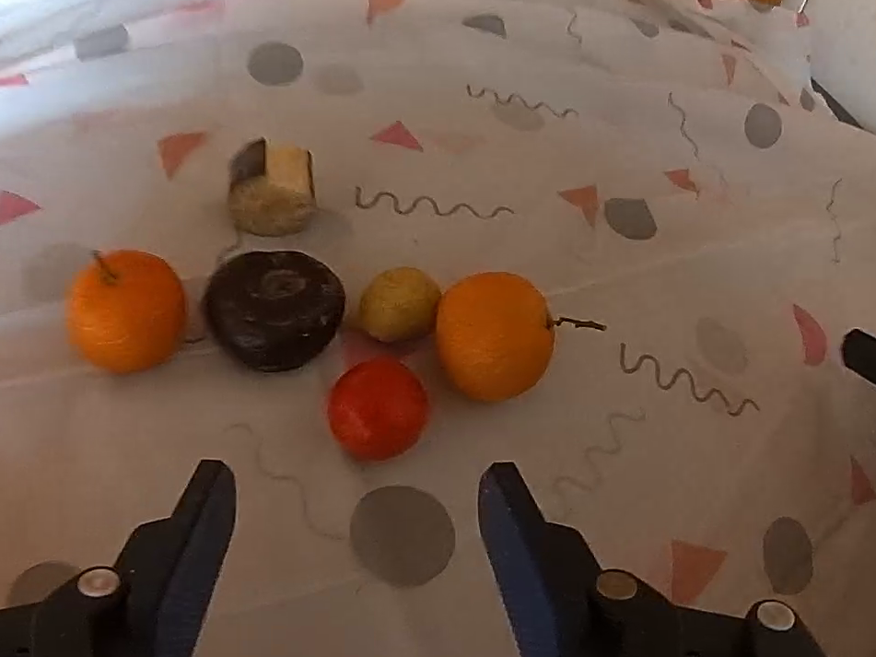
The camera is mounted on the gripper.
[INFO] line length the small fruit seen at (399, 305) to the round dark fruit seen at (273, 310) (cm): 4.0
[INFO] the round dark fruit seen at (273, 310)_width (cm): 4.4
[INFO] nearest pick (the tomato, the tablecloth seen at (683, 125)): tomato
[INFO] object width the tomato (cm): 2.9
